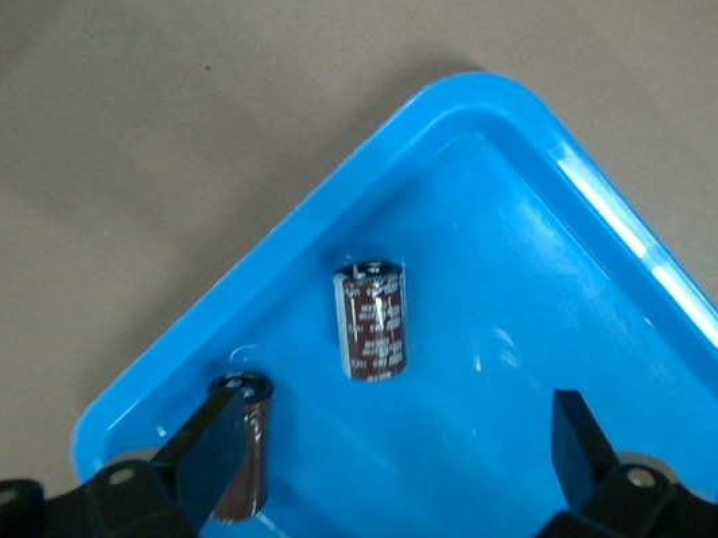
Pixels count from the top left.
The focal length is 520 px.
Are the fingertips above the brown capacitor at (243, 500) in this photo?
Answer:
Yes.
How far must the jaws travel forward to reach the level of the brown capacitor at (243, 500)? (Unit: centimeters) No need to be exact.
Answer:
Looking down the gripper's axis, the fingertips are behind the brown capacitor at (243, 500) by 7 cm.
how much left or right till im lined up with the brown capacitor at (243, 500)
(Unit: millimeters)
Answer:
The lateral offset of the brown capacitor at (243, 500) from the gripper fingertips is 76 mm to the left.
